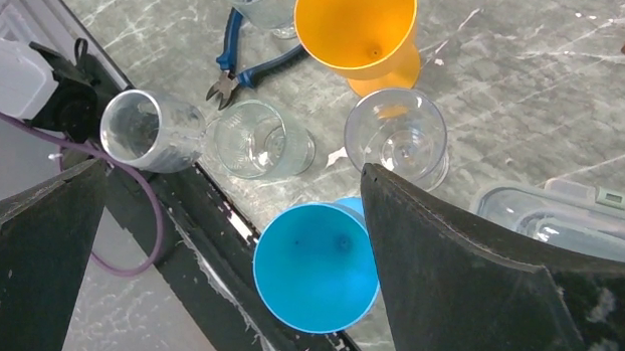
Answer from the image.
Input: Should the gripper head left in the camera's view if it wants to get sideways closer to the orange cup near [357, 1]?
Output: no
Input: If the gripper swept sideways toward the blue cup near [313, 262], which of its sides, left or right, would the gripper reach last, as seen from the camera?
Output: right
